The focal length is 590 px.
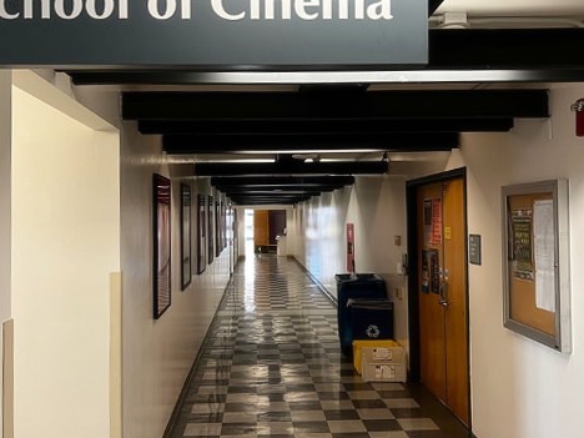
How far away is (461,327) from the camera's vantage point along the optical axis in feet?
17.2

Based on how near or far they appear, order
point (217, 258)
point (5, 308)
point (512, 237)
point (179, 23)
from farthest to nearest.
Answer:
point (217, 258) > point (512, 237) > point (5, 308) > point (179, 23)

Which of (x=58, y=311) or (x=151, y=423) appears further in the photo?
(x=151, y=423)

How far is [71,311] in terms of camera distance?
3.25 m

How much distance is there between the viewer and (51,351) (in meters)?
3.24

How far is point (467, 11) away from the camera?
2601mm

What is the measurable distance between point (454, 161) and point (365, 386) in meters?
2.80

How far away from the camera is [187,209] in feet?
20.9

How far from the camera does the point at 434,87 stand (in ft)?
12.1

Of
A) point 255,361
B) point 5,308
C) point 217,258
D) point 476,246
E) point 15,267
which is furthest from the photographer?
point 217,258

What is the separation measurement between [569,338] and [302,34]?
282cm

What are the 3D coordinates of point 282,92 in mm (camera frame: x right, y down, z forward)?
(-55, -728, 3359)

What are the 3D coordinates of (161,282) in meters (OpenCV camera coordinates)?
(-1.01, 0.49, 4.50)

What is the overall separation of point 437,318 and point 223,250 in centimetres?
919

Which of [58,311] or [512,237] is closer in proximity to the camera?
[58,311]

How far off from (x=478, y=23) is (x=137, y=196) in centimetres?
229

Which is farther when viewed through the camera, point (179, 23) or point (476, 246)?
point (476, 246)

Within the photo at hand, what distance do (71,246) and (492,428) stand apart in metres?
3.28

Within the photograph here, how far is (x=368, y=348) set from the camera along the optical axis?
6.76 m

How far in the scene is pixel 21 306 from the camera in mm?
3223

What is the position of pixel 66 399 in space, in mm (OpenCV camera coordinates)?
(-1252, 1004, 3251)

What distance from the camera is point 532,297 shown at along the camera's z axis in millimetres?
3649

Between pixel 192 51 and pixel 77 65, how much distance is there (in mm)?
214
